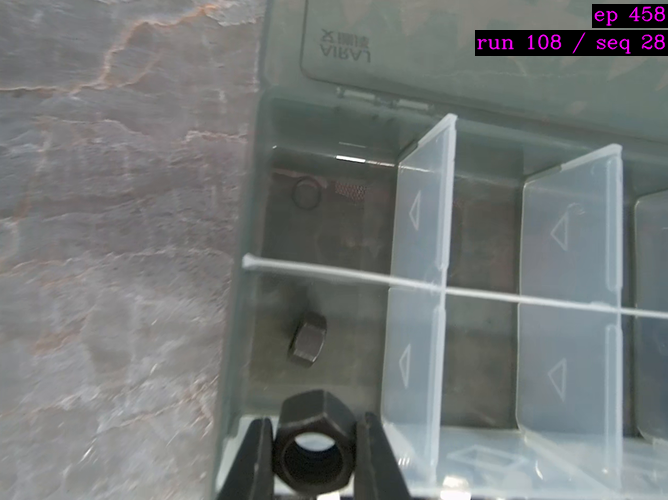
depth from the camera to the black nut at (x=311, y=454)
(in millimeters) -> 91 millimeters
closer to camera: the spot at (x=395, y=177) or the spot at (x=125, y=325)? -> the spot at (x=125, y=325)
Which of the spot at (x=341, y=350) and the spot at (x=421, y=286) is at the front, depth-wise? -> the spot at (x=421, y=286)
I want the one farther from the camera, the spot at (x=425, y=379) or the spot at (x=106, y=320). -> the spot at (x=106, y=320)
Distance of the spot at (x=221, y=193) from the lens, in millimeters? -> 175 millimeters
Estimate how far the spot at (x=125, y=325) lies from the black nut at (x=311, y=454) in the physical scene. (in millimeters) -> 117 millimeters
